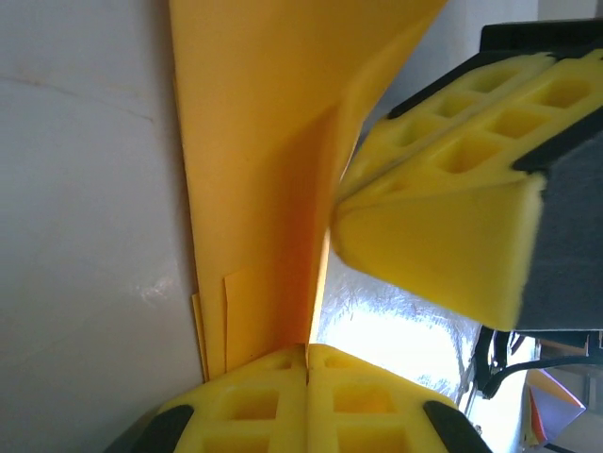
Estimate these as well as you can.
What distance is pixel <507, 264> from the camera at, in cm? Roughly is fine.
7

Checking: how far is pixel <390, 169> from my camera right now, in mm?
85

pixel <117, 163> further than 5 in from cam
no

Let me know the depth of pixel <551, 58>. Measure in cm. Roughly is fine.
9

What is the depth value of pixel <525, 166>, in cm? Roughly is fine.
6

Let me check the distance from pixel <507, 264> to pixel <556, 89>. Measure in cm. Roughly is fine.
4

